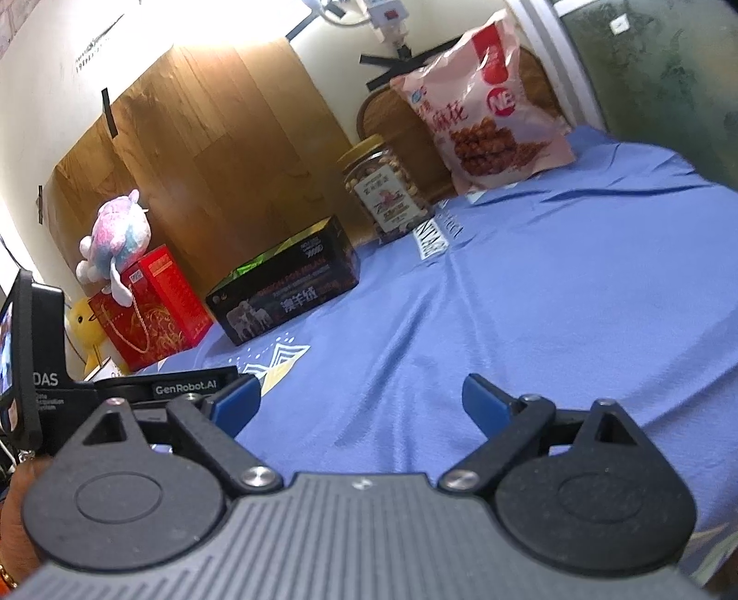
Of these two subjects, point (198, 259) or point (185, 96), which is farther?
point (198, 259)

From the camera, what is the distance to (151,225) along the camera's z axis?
61.3 centimetres

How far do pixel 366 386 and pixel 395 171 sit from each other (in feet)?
1.139

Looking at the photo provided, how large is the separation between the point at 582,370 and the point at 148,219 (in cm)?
74.8

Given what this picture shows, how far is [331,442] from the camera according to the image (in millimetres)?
209

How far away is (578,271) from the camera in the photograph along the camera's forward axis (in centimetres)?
21.9

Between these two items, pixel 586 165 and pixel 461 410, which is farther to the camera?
pixel 586 165

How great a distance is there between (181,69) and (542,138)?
24.58 inches

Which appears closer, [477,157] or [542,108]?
[477,157]

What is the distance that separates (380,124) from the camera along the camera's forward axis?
1.746 feet

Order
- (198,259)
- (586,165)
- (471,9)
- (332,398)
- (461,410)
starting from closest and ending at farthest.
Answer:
(461,410) → (332,398) → (586,165) → (471,9) → (198,259)

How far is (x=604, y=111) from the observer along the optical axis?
40.3cm

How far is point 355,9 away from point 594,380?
63.9 cm

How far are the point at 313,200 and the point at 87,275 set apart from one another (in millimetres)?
491

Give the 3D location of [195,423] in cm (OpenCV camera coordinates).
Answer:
(-4.0, 3.2, 7.2)

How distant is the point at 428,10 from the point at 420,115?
230mm

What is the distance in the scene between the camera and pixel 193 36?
0.449m

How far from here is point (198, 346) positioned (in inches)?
22.10

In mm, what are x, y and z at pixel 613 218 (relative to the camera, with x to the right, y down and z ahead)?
(231, -69, 242)

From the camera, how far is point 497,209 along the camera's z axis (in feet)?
1.222

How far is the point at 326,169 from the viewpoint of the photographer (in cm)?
57.3

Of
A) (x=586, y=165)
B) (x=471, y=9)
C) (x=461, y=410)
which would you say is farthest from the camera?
(x=471, y=9)

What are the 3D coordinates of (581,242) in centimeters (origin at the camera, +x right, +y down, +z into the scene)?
(18.8, -4.4, 24.3)
